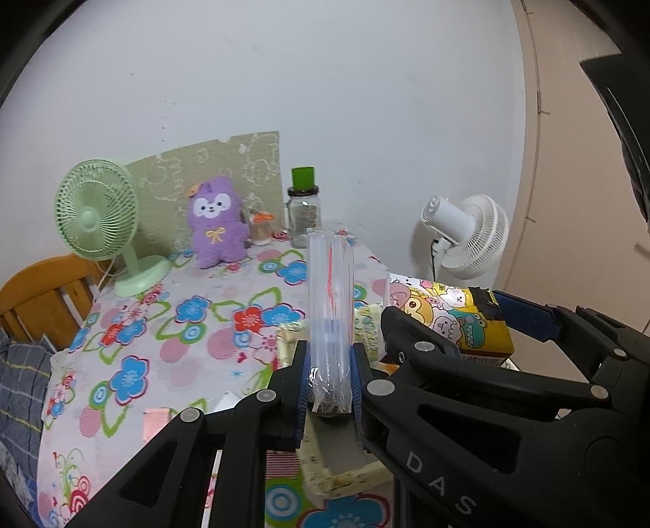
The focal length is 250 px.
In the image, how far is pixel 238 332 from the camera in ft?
1.20

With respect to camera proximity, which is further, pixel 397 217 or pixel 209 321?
pixel 397 217

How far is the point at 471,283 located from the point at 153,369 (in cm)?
133.2

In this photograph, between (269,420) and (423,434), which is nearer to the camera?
(423,434)

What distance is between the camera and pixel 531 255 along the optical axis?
869mm

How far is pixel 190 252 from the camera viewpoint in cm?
61.3

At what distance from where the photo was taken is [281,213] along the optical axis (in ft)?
2.21

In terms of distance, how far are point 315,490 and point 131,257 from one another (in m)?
0.61

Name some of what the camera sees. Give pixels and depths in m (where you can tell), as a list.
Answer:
- green desk fan (102, 219)
- green lid (303, 178): 0.512 m
- flowered cloth (163, 325): 0.373 m
- green board (228, 163): 0.552 m
- clear plastic zip bag (330, 301)
- wooden chair (37, 297)

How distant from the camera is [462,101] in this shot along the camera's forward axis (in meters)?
0.61

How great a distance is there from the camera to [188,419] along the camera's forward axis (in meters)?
0.06

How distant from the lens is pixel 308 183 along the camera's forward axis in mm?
520

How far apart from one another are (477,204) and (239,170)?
2.333 ft

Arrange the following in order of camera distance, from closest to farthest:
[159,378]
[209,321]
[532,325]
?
[532,325] < [159,378] < [209,321]

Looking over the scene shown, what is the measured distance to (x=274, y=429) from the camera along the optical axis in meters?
0.07

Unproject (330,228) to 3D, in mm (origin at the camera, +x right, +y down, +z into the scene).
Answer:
(7, -153, 687)

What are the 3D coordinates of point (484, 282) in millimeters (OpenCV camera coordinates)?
(827, -9, 1143)

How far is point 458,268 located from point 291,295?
0.53 m
